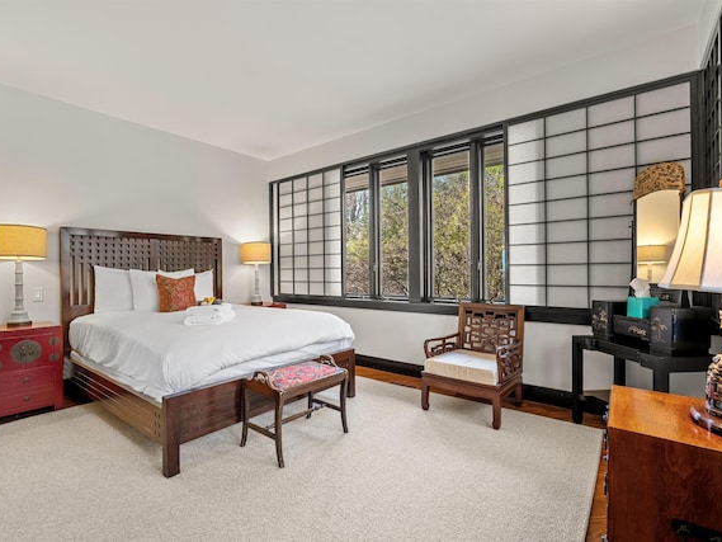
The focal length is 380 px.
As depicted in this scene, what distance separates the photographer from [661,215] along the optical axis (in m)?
2.65

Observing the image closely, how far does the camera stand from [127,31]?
250 cm

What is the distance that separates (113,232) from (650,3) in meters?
4.73

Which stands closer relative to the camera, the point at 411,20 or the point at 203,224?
the point at 411,20

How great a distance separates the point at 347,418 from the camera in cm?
281

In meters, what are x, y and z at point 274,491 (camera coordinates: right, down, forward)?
(-0.44, 1.12, 1.92)

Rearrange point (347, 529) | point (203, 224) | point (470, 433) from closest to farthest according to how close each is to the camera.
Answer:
point (347, 529) < point (470, 433) < point (203, 224)

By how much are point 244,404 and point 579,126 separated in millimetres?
3248

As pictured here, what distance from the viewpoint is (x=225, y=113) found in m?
3.85

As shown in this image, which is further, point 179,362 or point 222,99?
point 222,99

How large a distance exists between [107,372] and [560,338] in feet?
11.4

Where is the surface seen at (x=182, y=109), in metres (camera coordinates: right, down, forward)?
(-1.77, -1.59, 3.73)

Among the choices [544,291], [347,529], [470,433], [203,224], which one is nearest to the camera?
[347,529]

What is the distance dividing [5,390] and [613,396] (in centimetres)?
390

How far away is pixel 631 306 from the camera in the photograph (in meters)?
2.51

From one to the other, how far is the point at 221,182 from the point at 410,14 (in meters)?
3.32

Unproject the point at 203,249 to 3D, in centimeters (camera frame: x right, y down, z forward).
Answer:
(-194, -26, 465)

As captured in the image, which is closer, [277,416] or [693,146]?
[277,416]

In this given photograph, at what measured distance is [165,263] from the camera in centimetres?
428

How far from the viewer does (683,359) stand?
82.6 inches

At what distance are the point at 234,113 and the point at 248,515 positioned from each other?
3.54m

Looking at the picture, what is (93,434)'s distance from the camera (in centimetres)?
260

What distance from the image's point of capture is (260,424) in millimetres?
2709
